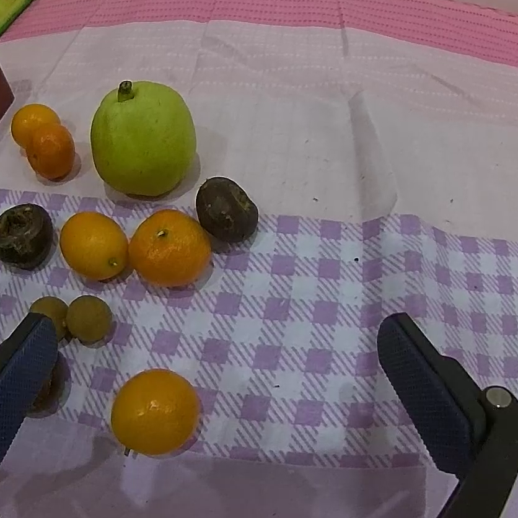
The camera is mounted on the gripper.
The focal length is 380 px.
Before I pick it up, is the green pear wider than 3 centimeters? Return a boolean.
Answer:
True
The green pear and the cloth: which of them is farther from the lens?
Answer:
cloth
